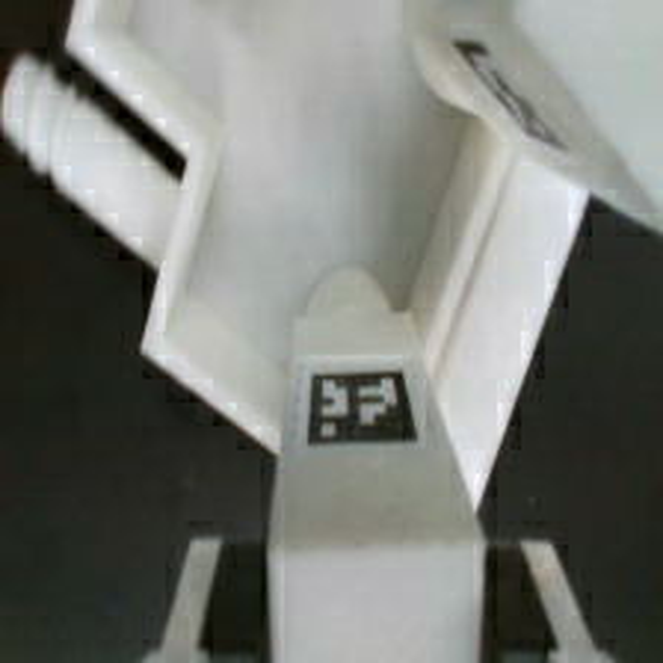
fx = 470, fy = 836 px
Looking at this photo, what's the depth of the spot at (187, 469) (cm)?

15.8 cm

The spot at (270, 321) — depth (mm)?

150 mm

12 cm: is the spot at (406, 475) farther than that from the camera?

No

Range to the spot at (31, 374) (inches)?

5.9 in

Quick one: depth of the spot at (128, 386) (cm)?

15.2 cm

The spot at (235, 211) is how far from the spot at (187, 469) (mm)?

52 mm

